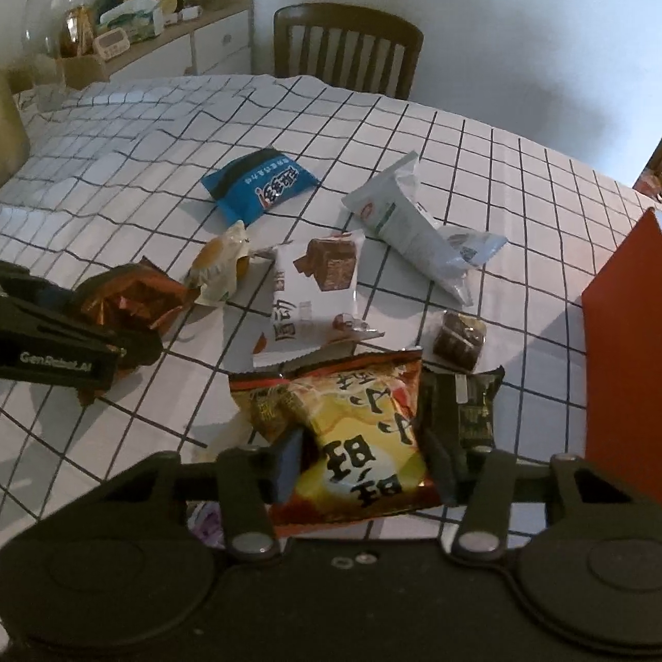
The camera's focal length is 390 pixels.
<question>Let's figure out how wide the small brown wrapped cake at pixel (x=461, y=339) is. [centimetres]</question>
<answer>approximately 3.1 cm</answer>
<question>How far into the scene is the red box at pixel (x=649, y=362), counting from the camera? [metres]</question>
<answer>approximately 0.187 m</answer>
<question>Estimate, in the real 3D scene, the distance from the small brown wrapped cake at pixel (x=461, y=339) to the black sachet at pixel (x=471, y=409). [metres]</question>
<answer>approximately 0.046 m</answer>
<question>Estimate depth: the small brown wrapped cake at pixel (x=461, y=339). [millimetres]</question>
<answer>approximately 232 mm</answer>
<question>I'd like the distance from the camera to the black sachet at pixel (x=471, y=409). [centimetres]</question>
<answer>approximately 20.8 cm</answer>
